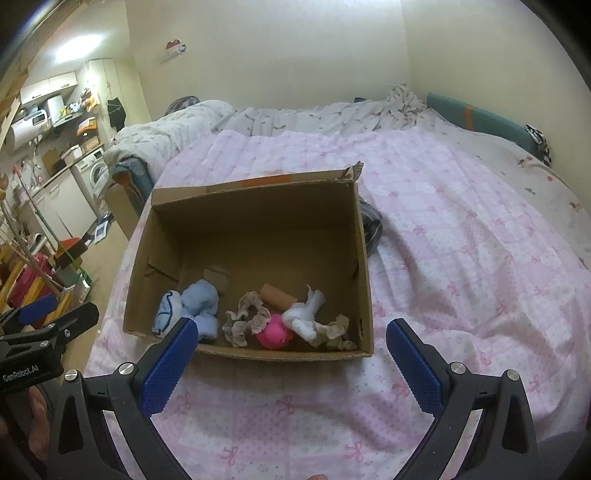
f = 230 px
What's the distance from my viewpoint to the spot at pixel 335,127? About 0.941 metres.
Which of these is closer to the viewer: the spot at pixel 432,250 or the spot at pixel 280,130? The spot at pixel 432,250.
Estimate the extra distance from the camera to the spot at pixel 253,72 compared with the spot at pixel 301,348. About 0.937 metres.
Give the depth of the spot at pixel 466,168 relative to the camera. About 0.529 metres.
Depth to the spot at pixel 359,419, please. About 0.182 metres.
